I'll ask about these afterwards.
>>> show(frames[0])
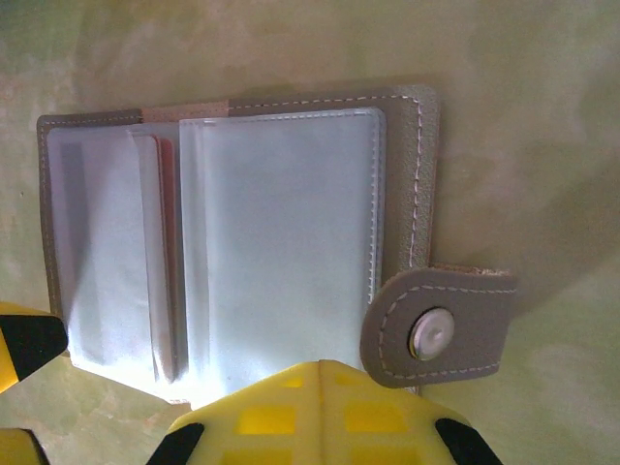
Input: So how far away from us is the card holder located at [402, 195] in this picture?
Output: around 9.0 centimetres
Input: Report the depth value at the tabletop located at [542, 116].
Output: around 7.9 centimetres
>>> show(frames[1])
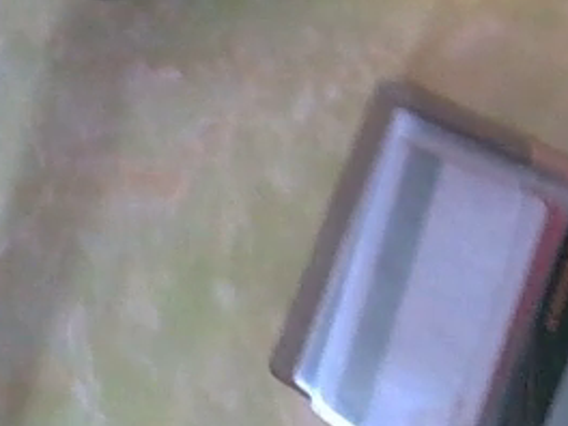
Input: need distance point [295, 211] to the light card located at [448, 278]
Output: around 7.8 centimetres
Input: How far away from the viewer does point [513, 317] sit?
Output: around 21.7 centimetres
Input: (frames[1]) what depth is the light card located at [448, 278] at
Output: around 23.2 centimetres
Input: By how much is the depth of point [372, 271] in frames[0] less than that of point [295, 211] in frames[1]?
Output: 20.2 centimetres
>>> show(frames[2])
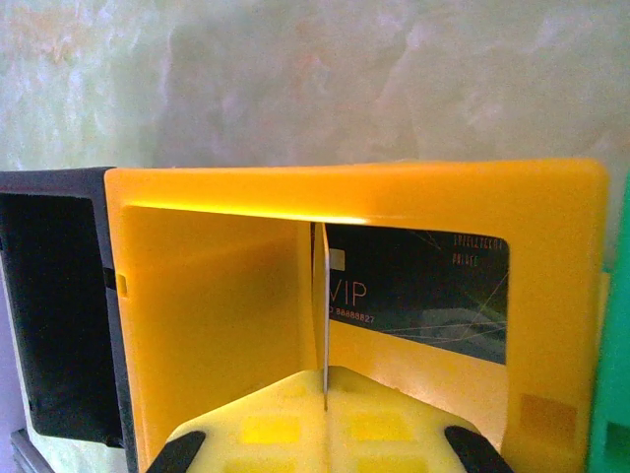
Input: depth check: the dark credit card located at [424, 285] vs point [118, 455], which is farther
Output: point [118, 455]
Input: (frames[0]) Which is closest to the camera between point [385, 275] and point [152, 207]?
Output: point [385, 275]
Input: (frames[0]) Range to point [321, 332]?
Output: around 10.0 centimetres
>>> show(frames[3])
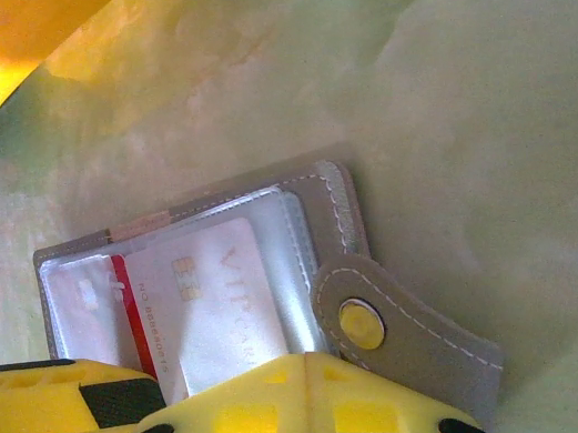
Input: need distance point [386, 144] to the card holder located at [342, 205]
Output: around 1.6 centimetres
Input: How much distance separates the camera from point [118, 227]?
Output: around 14.7 centimetres
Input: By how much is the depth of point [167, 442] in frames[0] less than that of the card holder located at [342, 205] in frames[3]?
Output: 3.2 centimetres
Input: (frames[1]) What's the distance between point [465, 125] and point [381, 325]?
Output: around 6.4 centimetres
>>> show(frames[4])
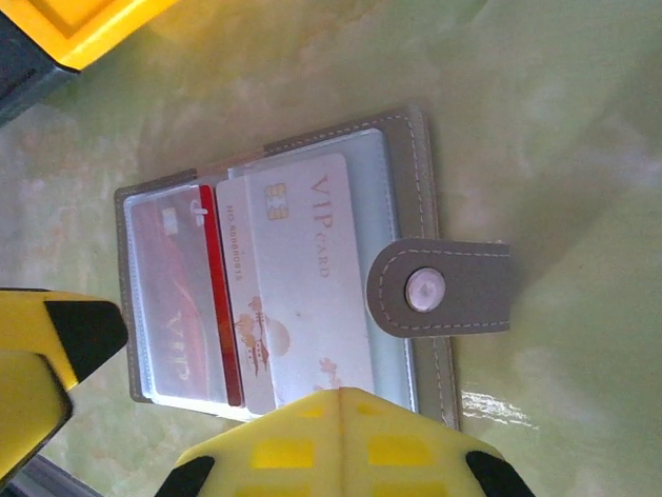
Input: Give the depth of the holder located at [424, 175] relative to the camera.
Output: around 11.6 centimetres
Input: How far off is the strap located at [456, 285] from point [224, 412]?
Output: around 11.1 centimetres
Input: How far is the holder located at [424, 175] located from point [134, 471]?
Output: around 22.3 centimetres
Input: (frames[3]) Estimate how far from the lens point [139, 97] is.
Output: around 13.4 centimetres
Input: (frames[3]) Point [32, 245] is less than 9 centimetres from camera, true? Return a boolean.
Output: false
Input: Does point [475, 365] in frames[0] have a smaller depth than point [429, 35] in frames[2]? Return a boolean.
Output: true
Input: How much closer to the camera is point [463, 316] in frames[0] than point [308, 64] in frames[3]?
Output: 2.4 centimetres
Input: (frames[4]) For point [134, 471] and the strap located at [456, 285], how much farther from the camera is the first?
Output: around 12.7 centimetres
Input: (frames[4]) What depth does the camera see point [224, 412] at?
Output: around 16.0 centimetres
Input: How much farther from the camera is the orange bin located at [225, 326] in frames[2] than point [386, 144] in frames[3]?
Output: 5.5 centimetres
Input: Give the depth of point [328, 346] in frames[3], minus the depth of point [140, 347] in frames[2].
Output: -2.3 centimetres
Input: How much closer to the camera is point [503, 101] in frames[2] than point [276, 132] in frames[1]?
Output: 18.7 centimetres
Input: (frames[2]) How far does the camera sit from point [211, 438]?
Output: around 6.2 centimetres
